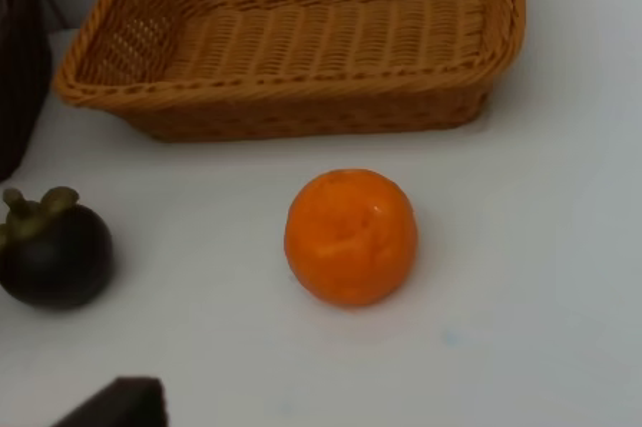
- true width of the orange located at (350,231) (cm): 7
